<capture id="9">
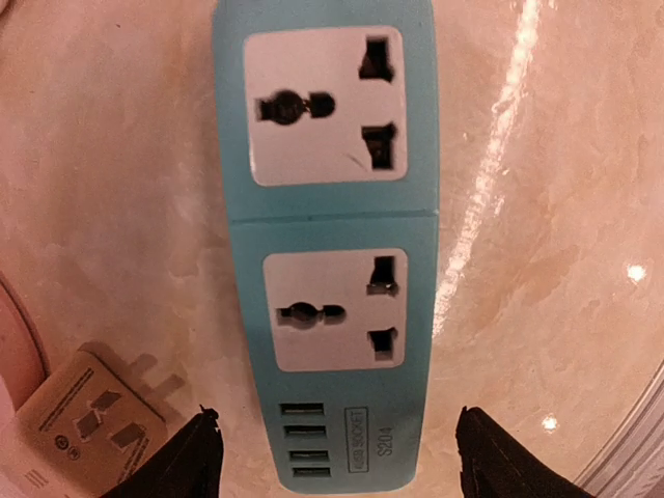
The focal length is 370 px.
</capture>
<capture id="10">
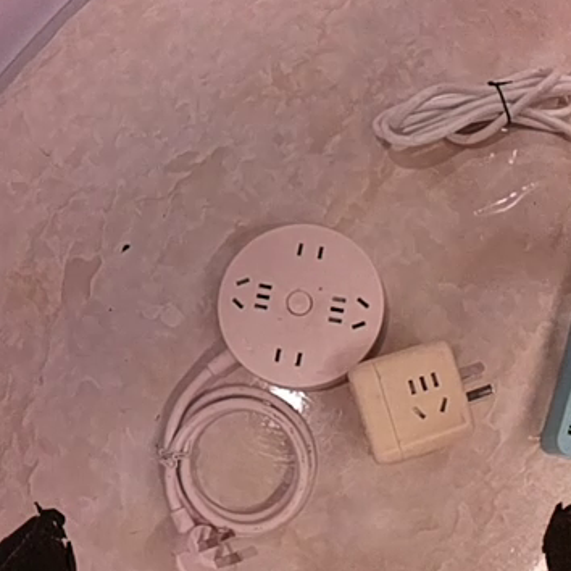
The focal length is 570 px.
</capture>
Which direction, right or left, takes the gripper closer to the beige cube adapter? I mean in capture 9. left
